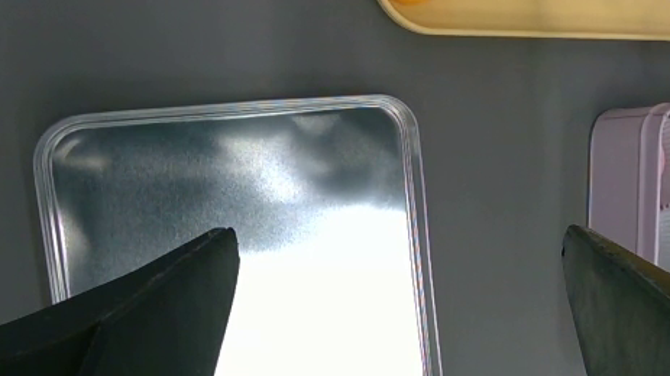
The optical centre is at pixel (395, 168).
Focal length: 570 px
- What are the coordinates, in cm, of the tin lid in a camera-centered frame with axes x right, y down, z forward?
= (-7.5, 4.5, 29.0)
